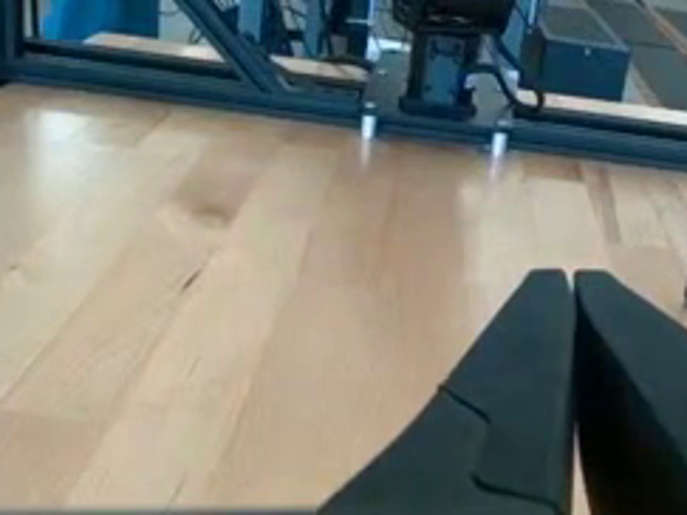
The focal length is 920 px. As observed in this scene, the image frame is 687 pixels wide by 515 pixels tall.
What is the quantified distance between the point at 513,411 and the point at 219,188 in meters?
0.571

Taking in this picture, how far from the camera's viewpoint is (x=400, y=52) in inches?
32.22

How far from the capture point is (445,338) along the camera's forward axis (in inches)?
18.66

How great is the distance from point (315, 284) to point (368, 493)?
456 millimetres

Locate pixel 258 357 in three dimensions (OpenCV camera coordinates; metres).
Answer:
(-0.037, 0.046, 0.447)

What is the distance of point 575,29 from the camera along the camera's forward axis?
8.083ft

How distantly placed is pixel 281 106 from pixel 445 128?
13.9 centimetres

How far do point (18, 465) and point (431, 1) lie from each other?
1.515ft

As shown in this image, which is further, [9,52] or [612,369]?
[9,52]

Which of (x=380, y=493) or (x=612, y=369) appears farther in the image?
(x=612, y=369)

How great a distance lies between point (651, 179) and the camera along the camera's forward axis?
0.705 m

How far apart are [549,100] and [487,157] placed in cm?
17.8

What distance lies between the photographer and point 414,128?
2.461 feet

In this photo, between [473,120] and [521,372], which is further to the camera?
[473,120]

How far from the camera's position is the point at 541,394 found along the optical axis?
7.1 centimetres

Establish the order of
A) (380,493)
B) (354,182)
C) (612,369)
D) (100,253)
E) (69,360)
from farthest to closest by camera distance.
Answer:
(354,182), (100,253), (69,360), (612,369), (380,493)

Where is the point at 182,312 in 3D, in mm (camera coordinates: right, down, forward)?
(-78, 26, 482)

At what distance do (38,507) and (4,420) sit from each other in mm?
57

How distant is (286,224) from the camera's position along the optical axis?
0.583 m

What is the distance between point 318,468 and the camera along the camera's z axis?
376mm

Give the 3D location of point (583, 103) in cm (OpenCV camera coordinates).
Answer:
(23.9, -15.2, 87.4)

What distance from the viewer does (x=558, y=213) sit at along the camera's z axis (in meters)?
0.632

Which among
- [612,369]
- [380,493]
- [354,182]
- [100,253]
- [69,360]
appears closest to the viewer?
[380,493]
